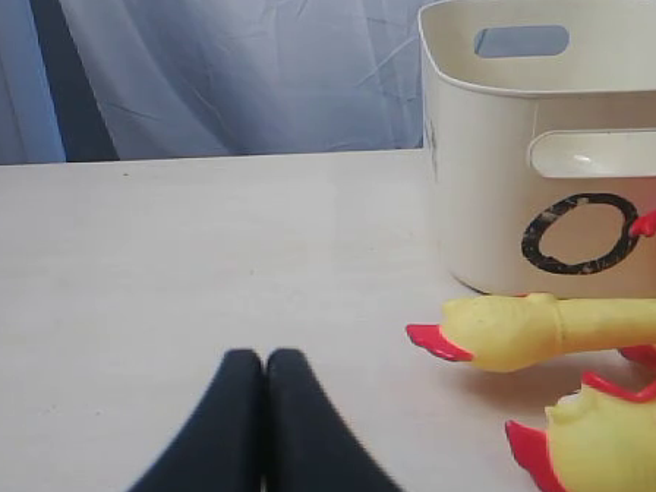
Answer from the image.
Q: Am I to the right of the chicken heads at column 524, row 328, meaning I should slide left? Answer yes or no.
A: no
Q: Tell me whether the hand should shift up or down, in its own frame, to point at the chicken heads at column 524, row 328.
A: down
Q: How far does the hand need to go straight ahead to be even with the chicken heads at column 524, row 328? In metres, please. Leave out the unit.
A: 0.21
